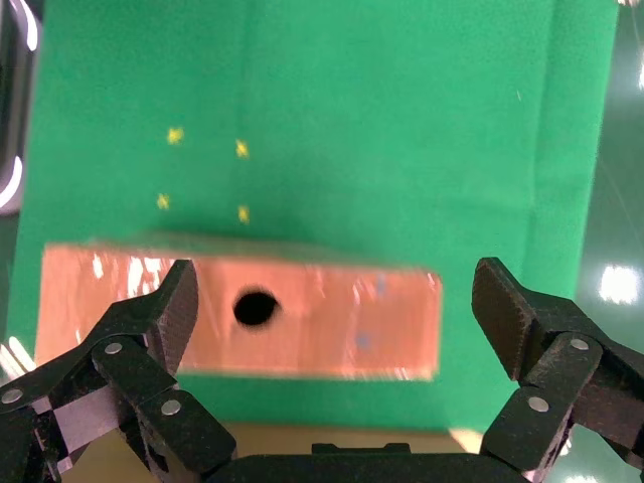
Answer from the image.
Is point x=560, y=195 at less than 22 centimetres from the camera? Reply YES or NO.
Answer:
NO
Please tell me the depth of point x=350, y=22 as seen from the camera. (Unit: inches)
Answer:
roughly 16.7 inches
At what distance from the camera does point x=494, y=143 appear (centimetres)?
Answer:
roughly 45.6 centimetres
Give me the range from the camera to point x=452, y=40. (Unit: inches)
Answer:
roughly 17.4 inches
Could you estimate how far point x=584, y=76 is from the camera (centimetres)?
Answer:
roughly 46.8 centimetres
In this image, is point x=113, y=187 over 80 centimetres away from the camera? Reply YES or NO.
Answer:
NO
